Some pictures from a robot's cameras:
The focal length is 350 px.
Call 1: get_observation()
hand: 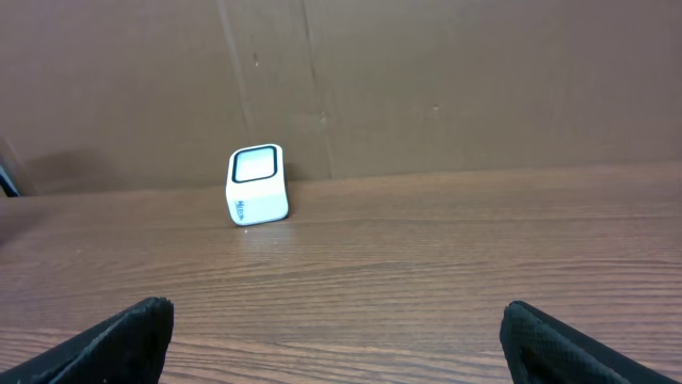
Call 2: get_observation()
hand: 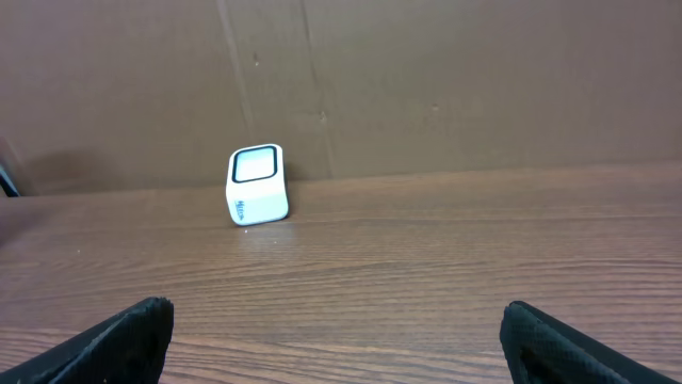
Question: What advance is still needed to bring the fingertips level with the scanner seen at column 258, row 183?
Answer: 40.1 centimetres

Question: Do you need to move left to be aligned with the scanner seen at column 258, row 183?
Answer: yes

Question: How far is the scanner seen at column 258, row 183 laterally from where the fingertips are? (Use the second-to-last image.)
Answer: left: 12.1 centimetres

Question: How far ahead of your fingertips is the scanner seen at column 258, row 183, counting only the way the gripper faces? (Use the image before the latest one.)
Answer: 40.1 centimetres

